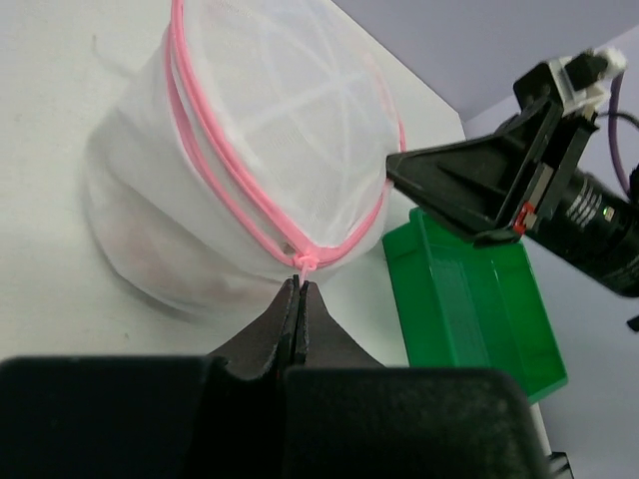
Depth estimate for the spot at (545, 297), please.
Roughly 731 millimeters
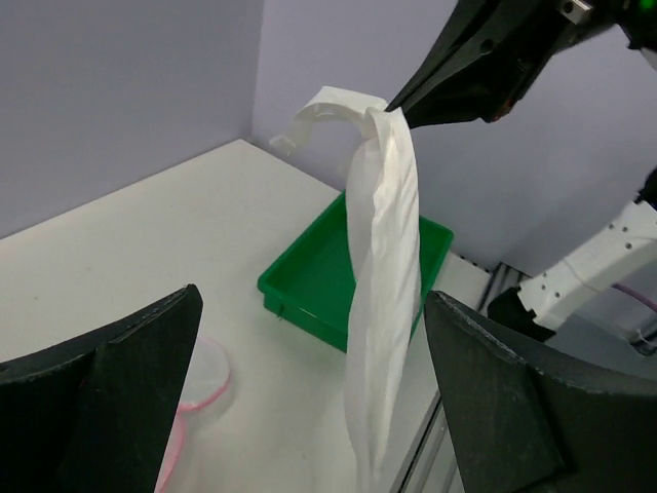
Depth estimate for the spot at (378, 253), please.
Roughly 234 millimeters
